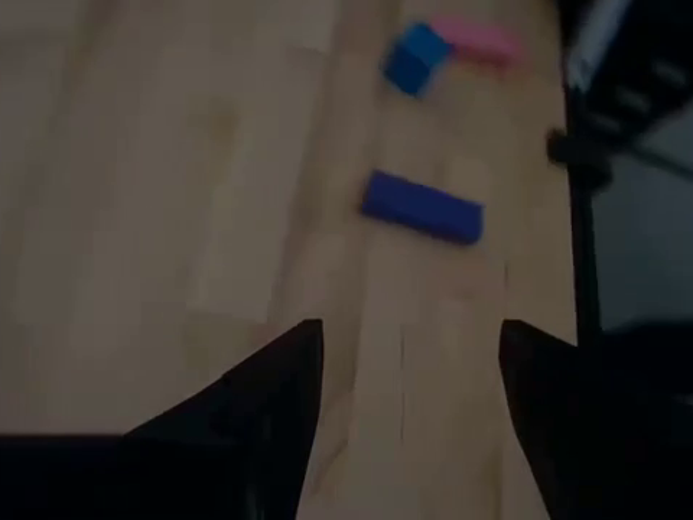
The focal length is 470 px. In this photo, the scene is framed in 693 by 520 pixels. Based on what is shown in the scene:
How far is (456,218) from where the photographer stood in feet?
0.939

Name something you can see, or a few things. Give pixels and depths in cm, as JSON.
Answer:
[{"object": "small blue cube", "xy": [415, 59], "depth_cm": 30.6}, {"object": "pink bar", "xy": [475, 42], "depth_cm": 34.7}, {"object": "blue bar", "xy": [422, 205], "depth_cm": 28.2}]

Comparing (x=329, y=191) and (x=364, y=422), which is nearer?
(x=364, y=422)

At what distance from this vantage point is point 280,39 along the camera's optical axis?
1.035 ft

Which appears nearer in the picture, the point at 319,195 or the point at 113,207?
the point at 113,207

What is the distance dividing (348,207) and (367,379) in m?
0.103

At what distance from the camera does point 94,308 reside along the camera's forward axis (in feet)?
0.756

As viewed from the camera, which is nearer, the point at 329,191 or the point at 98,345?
the point at 98,345

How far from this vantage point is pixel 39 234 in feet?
0.772

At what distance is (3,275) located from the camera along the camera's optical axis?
0.739 feet

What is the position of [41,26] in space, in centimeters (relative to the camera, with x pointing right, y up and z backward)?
(-17.2, 13.1, -27.3)

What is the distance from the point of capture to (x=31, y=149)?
0.248 meters

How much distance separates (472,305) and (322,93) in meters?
0.169

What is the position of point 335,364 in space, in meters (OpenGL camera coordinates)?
(-0.005, -0.056, -0.252)

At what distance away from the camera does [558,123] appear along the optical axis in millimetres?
364

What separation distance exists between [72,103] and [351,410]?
224 mm

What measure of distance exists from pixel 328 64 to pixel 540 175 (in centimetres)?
17.3

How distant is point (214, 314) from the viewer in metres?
0.244
